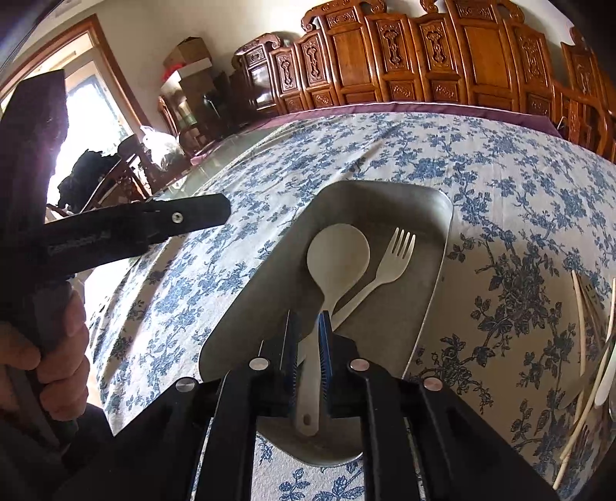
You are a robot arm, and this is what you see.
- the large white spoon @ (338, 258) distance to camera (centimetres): 19.9
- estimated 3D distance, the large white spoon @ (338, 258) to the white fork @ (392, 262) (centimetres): 4.6
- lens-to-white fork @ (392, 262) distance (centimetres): 19.1
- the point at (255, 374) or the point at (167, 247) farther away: point at (167, 247)
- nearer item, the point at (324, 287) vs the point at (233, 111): point at (324, 287)
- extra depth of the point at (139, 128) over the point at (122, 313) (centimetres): 115.8
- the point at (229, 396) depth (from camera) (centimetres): 6.2
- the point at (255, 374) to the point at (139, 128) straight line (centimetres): 233.7
